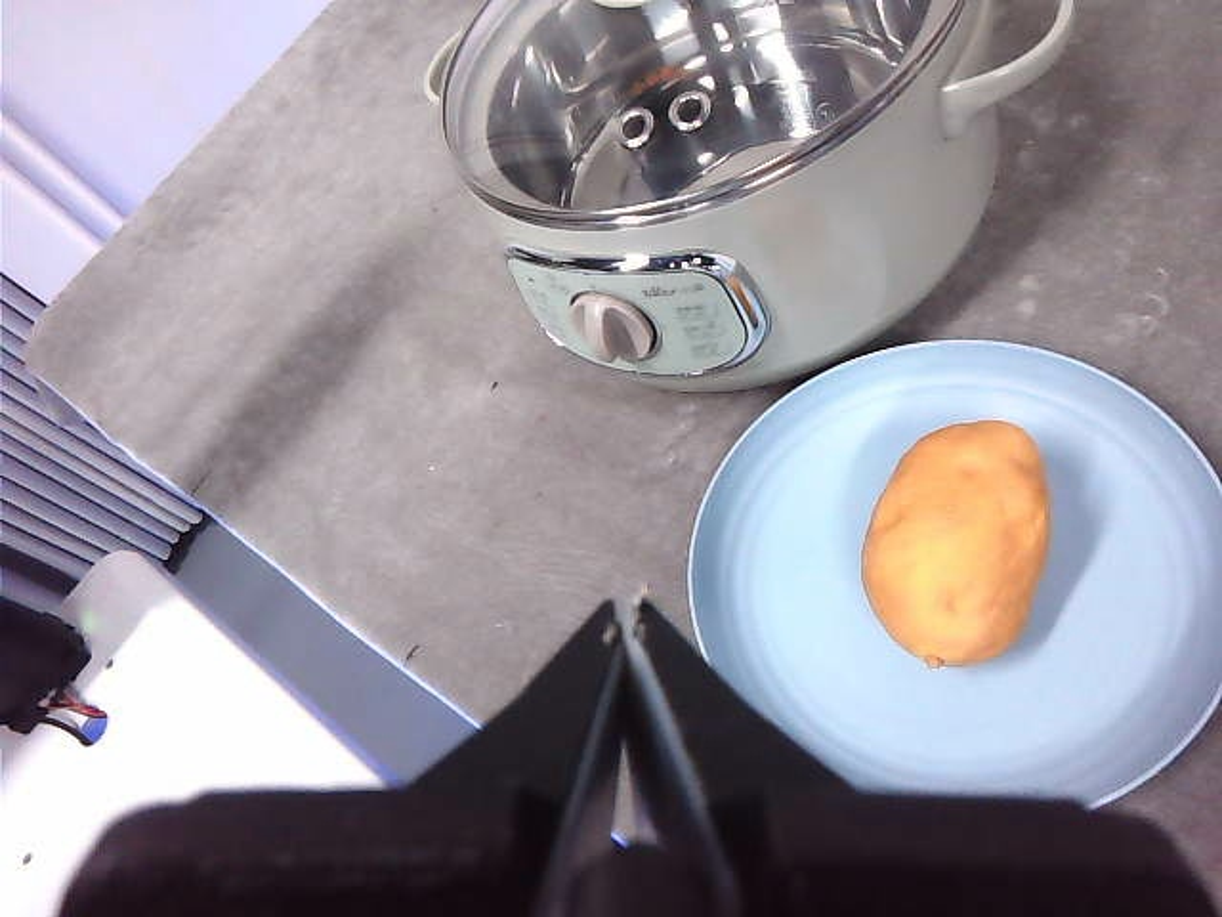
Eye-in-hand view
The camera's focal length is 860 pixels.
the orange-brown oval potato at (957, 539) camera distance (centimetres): 29.7
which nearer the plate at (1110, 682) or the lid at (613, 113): plate
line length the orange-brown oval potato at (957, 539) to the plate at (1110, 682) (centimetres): 8.0
